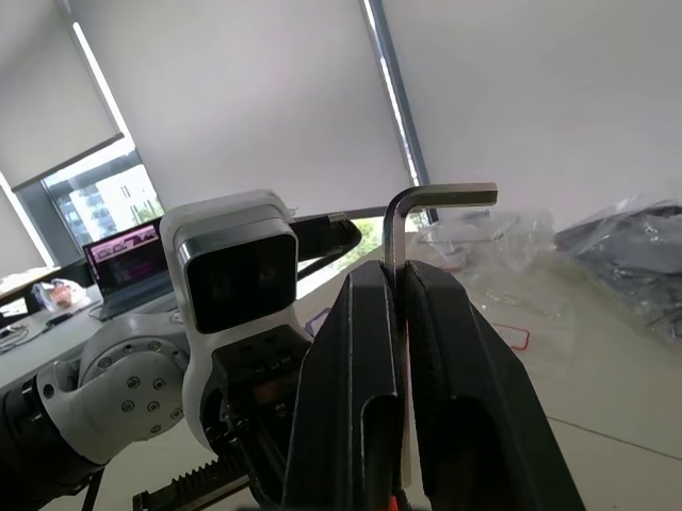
Q: is the spot at pixel (648, 467) further away than 61 centimeters from cam
[A] Yes
[B] No
A: B
Q: How far is the loose hex key seen at (394, 232) from me, looking through this camera?
[A] 18.4 centimeters
[B] 9.6 centimeters
A: B
Q: Which is the more distant of the spot at pixel (593, 319) and the spot at pixel (74, 430)?
[A] the spot at pixel (593, 319)
[B] the spot at pixel (74, 430)
A: A
Q: The spot at pixel (331, 310) — depth?
[A] 16.4 centimeters
[B] 8.0 centimeters
[C] 3.9 centimeters
A: B
Q: I want to know how far the spot at pixel (217, 383) is from the camera.
[A] 4.4 centimeters
[B] 16.3 centimeters
[C] 6.9 centimeters
[D] 10.6 centimeters
A: B
Q: Straight-line distance, the spot at pixel (331, 310) to the loose hex key seen at (394, 232)?
[A] 1.2 centimeters
[B] 2.6 centimeters
[C] 12.2 centimeters
[D] 5.7 centimeters
A: B
Q: Give me the range from the camera to the spot at pixel (49, 428).
[A] 20.0 centimeters
[B] 30.5 centimeters
A: A
Q: Estimate the camera's range to the spot at pixel (144, 423).
[A] 21.6 centimeters
[B] 15.2 centimeters
A: A
